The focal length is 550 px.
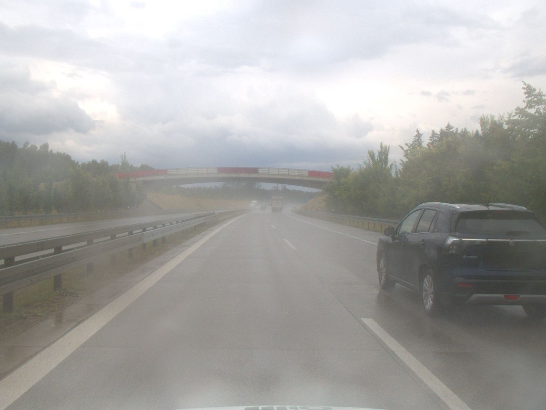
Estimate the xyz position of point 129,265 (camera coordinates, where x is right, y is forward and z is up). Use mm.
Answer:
(-3576, 13618, -1434)

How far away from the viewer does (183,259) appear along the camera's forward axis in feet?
50.4

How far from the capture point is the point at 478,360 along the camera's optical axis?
581cm

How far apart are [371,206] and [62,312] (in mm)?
47401

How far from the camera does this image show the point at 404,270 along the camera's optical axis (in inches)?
364

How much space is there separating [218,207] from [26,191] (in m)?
16.6

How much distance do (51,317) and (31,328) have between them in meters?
0.71

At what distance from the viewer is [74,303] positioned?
27.9 feet

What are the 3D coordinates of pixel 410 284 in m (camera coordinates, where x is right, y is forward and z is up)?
(2.18, 8.80, -1.19)

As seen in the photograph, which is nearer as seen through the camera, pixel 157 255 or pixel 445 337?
pixel 445 337

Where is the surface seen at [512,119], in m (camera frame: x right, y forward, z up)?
(9.45, 21.99, 3.22)

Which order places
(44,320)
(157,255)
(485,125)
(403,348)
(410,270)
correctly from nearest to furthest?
(403,348), (44,320), (410,270), (157,255), (485,125)

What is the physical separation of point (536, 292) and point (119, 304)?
224 inches

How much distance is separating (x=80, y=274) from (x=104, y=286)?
2122mm

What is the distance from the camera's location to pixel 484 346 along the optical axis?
573 centimetres

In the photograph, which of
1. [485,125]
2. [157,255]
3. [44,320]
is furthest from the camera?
[485,125]

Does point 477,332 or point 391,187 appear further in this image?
point 391,187

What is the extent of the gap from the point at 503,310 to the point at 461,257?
0.65 meters

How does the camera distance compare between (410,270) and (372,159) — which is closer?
(410,270)

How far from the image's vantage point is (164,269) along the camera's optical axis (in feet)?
42.4

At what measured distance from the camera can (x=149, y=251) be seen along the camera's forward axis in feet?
58.6

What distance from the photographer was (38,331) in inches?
267

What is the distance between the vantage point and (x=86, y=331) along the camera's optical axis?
21.5 ft
